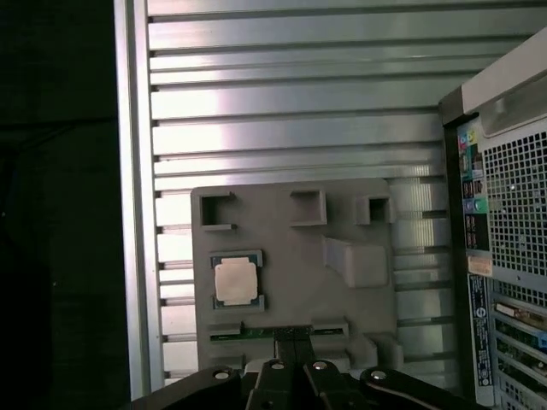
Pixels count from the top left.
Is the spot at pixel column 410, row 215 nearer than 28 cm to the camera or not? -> no
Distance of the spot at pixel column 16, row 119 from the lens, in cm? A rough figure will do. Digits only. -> 120
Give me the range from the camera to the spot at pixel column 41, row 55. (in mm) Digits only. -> 1206
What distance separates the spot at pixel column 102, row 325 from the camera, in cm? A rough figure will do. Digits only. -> 118
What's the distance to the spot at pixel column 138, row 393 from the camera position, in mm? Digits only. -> 369
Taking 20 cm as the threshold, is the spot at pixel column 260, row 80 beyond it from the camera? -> yes
